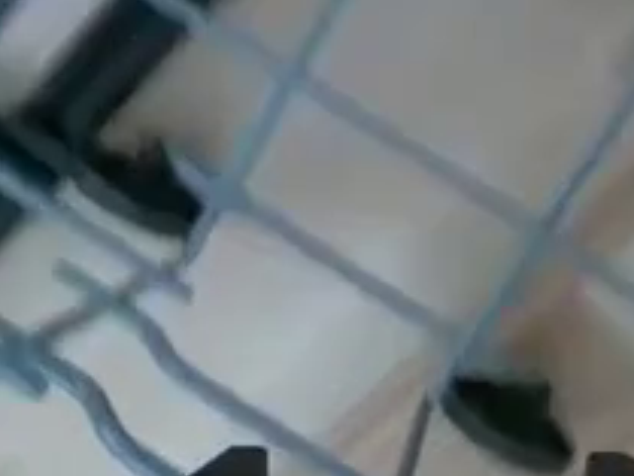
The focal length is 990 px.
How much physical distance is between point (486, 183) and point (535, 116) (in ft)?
0.08

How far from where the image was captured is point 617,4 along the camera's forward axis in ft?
0.94

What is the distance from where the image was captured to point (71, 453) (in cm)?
34.8

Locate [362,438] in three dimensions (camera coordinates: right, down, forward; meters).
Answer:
(0.015, 0.067, 0.325)

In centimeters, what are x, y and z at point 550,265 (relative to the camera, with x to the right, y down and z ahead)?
(7.3, 0.9, 30.4)

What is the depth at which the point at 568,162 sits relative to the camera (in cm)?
29.8

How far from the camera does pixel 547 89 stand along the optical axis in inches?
11.65

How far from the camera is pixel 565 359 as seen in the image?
30.7cm

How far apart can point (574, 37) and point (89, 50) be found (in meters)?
0.14

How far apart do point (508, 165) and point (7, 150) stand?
15.3 centimetres

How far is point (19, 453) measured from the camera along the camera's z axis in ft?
1.16

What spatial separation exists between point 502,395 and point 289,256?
82mm

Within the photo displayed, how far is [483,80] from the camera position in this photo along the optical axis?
29.9 centimetres

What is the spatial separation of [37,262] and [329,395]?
0.360 ft

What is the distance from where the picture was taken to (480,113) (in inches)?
11.85

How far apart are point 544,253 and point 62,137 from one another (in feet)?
0.50

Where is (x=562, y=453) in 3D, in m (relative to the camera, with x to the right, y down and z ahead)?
(0.080, 0.070, 0.312)

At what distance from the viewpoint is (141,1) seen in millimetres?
304
